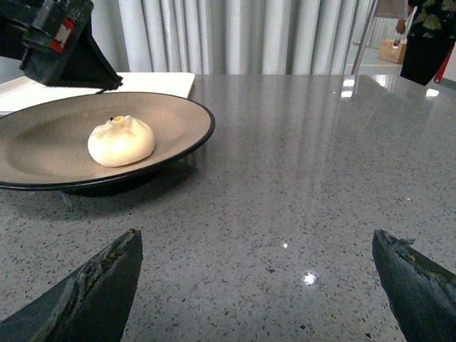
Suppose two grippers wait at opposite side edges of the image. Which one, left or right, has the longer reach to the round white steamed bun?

Right

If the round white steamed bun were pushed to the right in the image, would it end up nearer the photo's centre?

Yes

